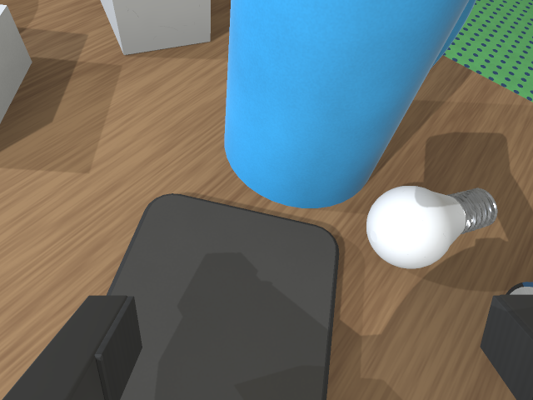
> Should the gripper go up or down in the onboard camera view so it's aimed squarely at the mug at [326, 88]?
Up.
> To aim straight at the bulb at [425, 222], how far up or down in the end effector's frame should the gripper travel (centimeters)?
Up 0.6cm.
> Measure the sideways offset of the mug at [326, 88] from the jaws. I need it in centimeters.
Right 0.6cm.
